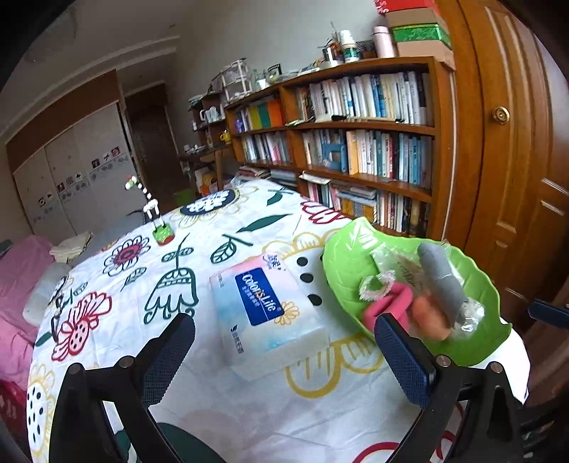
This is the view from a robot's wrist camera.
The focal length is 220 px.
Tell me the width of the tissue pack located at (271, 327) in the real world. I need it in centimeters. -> 8.7 centimeters
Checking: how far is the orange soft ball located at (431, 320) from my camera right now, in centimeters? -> 15.6 centimeters
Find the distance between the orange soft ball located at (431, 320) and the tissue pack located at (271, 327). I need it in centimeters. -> 14.2 centimeters
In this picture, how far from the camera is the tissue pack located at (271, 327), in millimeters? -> 177 millimeters
